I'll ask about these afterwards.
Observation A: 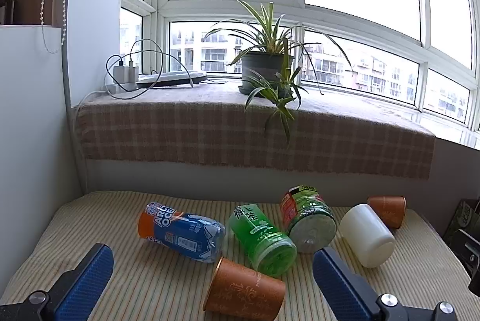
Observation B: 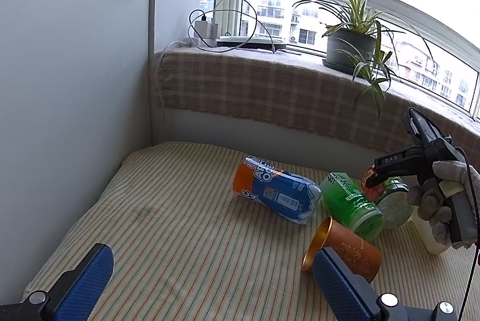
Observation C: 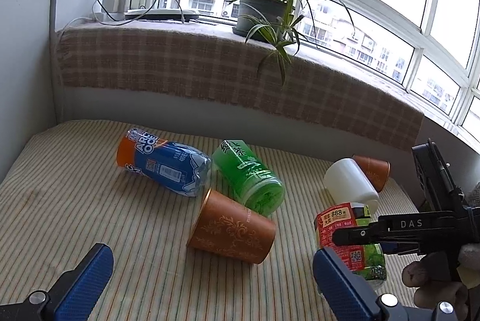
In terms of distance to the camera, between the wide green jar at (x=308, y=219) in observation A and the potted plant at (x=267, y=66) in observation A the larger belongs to the potted plant.
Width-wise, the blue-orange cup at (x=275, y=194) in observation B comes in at 6 centimeters.
